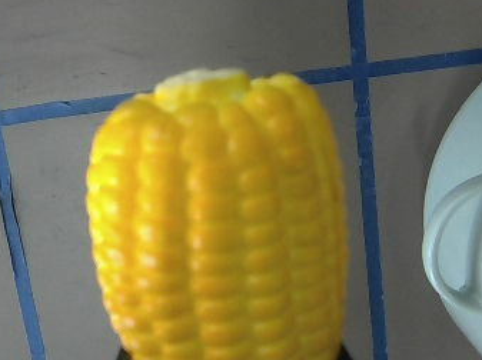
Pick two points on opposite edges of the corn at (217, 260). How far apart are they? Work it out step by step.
Actual size ≈ 4.6 cm
Endpoints: (95, 260), (346, 260)
Apparent size = 346 − 95 = 251 px
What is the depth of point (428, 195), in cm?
40.3
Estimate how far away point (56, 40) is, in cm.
41.9
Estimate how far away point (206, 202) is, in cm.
10.8
